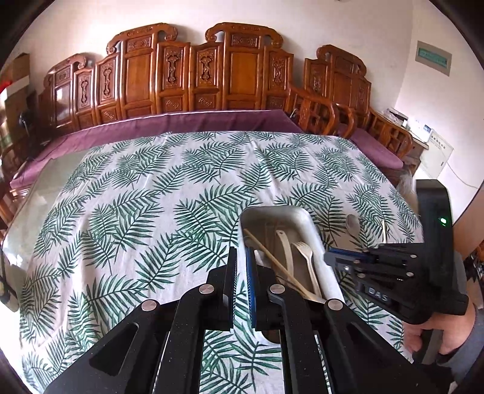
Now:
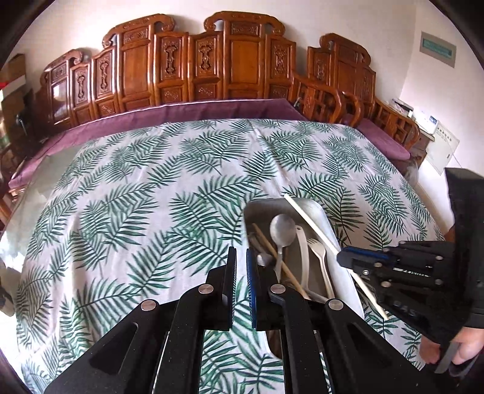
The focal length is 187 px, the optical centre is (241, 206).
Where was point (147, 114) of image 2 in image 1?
[149, 122]
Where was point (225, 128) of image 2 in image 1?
[224, 140]
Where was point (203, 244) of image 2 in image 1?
[204, 245]
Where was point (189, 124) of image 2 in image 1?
[190, 135]
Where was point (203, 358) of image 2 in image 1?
[204, 344]
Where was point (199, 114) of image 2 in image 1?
[198, 124]
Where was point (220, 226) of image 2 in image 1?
[220, 230]
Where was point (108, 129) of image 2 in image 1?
[111, 136]
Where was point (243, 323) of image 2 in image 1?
[239, 314]
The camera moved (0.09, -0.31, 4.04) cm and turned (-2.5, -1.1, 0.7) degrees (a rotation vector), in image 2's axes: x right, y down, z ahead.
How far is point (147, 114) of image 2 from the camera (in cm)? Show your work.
Same point in image 1: (149, 122)
Lens distortion: too large to triangulate
Estimated depth: about 85.8 cm
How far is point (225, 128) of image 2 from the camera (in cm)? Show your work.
Same point in image 1: (224, 140)
Lens distortion: small
Corrected for the turn = (224, 140) rotated by (2.5, 1.1, -0.7) degrees = (226, 131)
Parallax in y = 131 - 128 = 3 px, too small to triangulate
Estimated depth: about 51.6 cm
